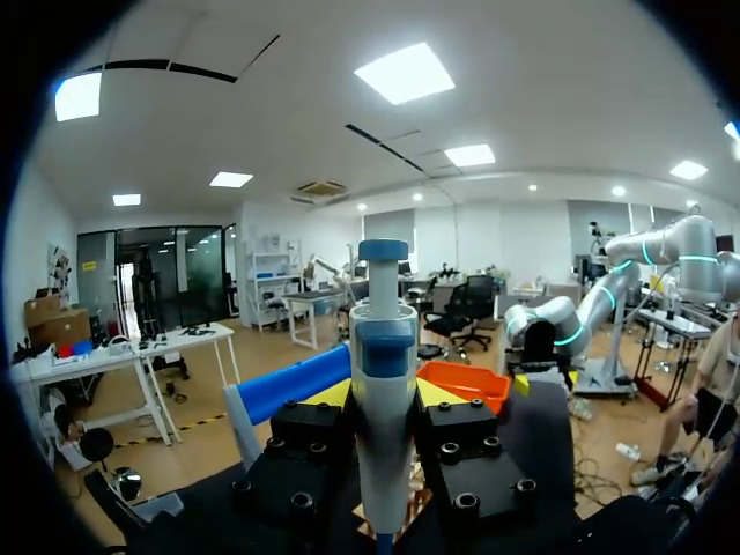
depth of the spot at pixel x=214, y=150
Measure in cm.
The z-distance from the camera to the spot at pixel x=214, y=150 is 207.6 cm.

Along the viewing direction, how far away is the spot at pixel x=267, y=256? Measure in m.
In this image, the depth of the spot at pixel x=267, y=256 is roughly 4.532 m.

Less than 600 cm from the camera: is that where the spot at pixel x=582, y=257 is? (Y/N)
Y.

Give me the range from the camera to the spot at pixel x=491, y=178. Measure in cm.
The range from the camera to the spot at pixel x=491, y=178 is 343.8 cm.

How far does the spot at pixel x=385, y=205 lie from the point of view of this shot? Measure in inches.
The estimated depth of the spot at pixel x=385, y=205 from the camera is 214.6 in.

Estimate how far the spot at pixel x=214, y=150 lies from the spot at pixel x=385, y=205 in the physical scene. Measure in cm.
Measured point to point, the spot at pixel x=385, y=205 and the spot at pixel x=214, y=150 are 397.8 cm apart.

